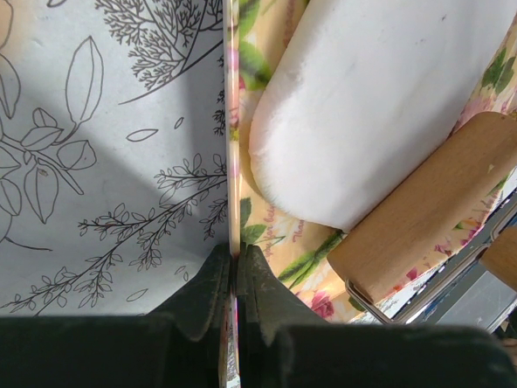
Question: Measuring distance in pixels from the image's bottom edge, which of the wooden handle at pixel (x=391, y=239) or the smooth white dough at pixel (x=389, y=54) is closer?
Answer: the wooden handle

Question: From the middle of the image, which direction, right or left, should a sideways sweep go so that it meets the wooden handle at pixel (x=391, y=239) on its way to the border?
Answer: right

